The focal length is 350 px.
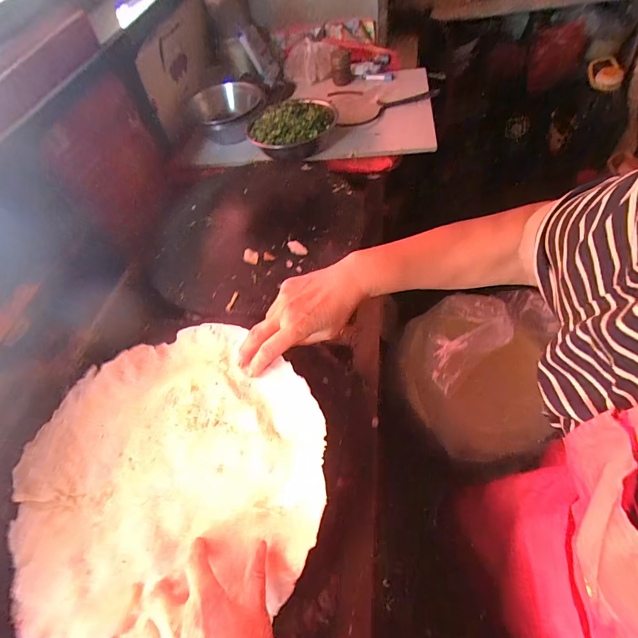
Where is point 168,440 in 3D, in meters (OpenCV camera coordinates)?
(-0.171, 0.139, 0.395)

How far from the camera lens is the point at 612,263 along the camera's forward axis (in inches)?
10.13

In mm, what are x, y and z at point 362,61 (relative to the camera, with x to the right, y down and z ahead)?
(111, -656, 880)

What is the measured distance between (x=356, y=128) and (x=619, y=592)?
2.676 feet

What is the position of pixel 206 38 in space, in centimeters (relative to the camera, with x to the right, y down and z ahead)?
(-28.5, -71.3, 87.7)

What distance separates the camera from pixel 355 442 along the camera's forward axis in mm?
499

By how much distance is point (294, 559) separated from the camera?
0.316 m

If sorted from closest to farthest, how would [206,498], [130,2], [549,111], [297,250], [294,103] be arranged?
[206,498]
[297,250]
[294,103]
[130,2]
[549,111]

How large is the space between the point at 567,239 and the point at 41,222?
0.732m

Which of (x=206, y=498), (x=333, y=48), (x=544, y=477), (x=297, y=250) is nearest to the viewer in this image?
(x=206, y=498)

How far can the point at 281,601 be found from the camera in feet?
1.008

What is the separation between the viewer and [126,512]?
36.9 cm

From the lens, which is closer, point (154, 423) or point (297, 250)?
point (154, 423)

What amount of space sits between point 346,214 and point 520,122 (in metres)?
1.477

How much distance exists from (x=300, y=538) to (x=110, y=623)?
0.196 m

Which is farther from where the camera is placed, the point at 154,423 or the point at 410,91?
the point at 410,91

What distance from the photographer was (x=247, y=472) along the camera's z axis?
1.192 feet

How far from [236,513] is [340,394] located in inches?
8.36

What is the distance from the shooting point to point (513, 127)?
158.7 cm

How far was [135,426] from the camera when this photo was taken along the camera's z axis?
1.355 feet

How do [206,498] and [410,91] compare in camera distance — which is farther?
[410,91]

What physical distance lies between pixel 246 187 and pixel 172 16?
0.512 m

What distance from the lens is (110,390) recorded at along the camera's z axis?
0.443m
